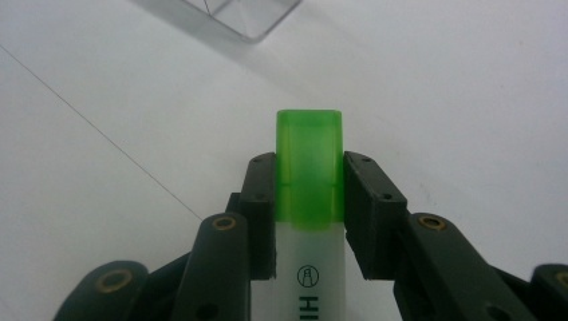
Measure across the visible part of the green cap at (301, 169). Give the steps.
Real size ~ 2.1 cm
Edge pixels: (276, 169), (342, 169)
Size in pixels = 342 - 276 = 66 px
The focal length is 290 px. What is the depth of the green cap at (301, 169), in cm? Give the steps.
Distance from the camera = focal length * real size / size in pixels = 290 * 2.1 / 66 = 9.2 cm
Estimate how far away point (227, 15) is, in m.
0.209
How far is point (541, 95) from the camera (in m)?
0.176
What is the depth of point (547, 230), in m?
0.148
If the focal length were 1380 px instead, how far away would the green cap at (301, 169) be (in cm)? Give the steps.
Distance from the camera = focal length * real size / size in pixels = 1380 * 2.1 / 66 = 43.9 cm
